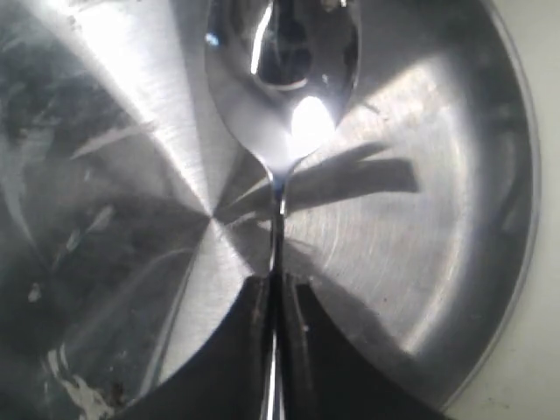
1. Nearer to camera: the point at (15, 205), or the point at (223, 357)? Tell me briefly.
The nearer one is the point at (223, 357).
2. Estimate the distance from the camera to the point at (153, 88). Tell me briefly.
It's roughly 0.169 meters from the lens.
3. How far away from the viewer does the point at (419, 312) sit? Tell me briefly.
Somewhere near 0.184 meters.
